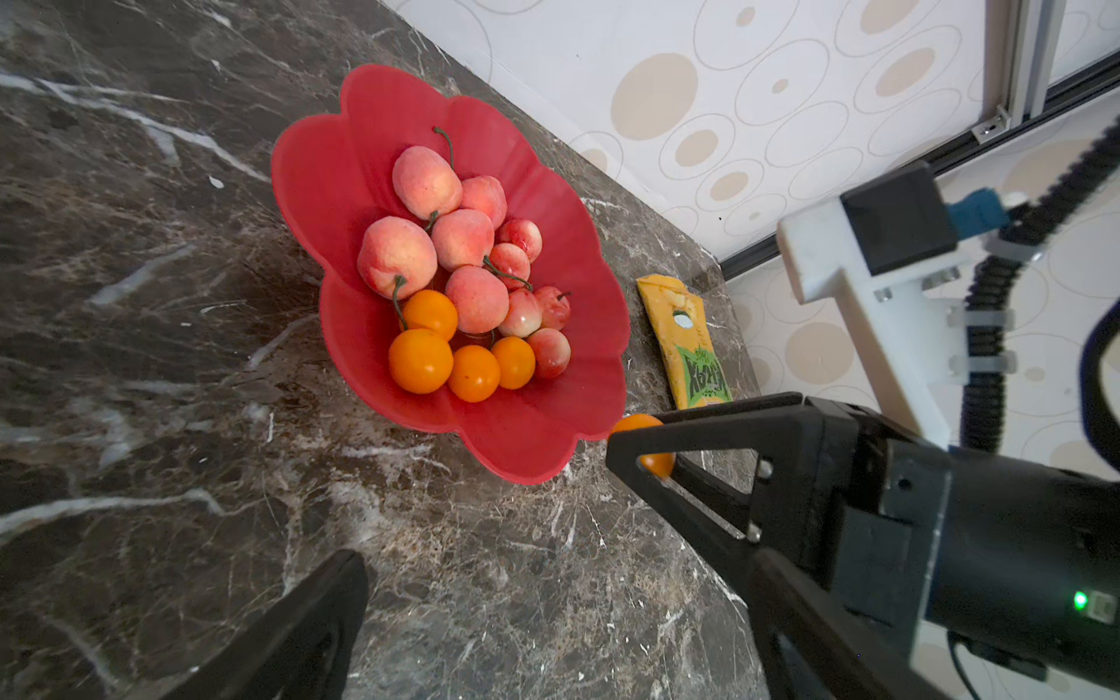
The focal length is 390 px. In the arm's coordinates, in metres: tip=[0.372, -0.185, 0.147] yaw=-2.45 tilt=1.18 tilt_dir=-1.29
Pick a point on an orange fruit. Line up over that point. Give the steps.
Orange fruit: at (422, 360)
Going straight down, the gripper lands at: (348, 588)
Error right in the picture: about -0.003 m
Error up in the picture: about 0.093 m
Picture right, in the arm's axes = (cos(yaw), sin(yaw)) = (cos(-2.45), sin(-2.45)) = (-0.770, -0.638)
Picture up, in the arm's axes = (-sin(yaw), cos(yaw)) = (0.638, -0.770)
Move = error right * picture right + error up * picture up = -0.003 * (-0.770, -0.638) + 0.093 * (0.638, -0.770) = (0.062, -0.070) m
New position = tip + move = (0.372, -0.185) + (0.062, -0.070) = (0.434, -0.255) m
Length of the move = sqrt(0.062^2 + (-0.070)^2) = 0.094 m
Lined up before moving (within 0.02 m)? 0.094 >= 0.02, so no
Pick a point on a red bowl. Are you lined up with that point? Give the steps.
Red bowl: at (336, 154)
Going straight down, the gripper lands at: (348, 588)
Error right in the picture: about -0.070 m
Error up in the picture: about 0.179 m
Picture right, in the arm's axes = (cos(yaw), sin(yaw)) = (cos(-2.45), sin(-2.45)) = (-0.770, -0.638)
Picture up, in the arm's axes = (-sin(yaw), cos(yaw)) = (0.638, -0.770)
Move = error right * picture right + error up * picture up = -0.070 * (-0.770, -0.638) + 0.179 * (0.638, -0.770) = (0.168, -0.093) m
New position = tip + move = (0.372, -0.185) + (0.168, -0.093) = (0.540, -0.278) m
Length of the move = sqrt(0.168^2 + (-0.093)^2) = 0.192 m
Lined up (within 0.02 m)? 0.192 >= 0.02, so no
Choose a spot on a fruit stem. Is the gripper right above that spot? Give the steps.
Fruit stem: at (398, 278)
Going straight down, the gripper lands at: (348, 588)
Error right in the picture: about -0.023 m, after correcting for the viewing angle (in raw pixels, the point is right of the landing spot)
Error up in the picture: about 0.136 m
Picture right, in the arm's axes = (cos(yaw), sin(yaw)) = (cos(-2.45), sin(-2.45)) = (-0.770, -0.638)
Picture up, in the arm's axes = (-sin(yaw), cos(yaw)) = (0.638, -0.770)
Move = error right * picture right + error up * picture up = -0.023 * (-0.770, -0.638) + 0.136 * (0.638, -0.770) = (0.104, -0.090) m
New position = tip + move = (0.372, -0.185) + (0.104, -0.090) = (0.476, -0.275) m
Length of the move = sqrt(0.104^2 + (-0.090)^2) = 0.138 m
Lined up (within 0.02 m)? 0.138 >= 0.02, so no
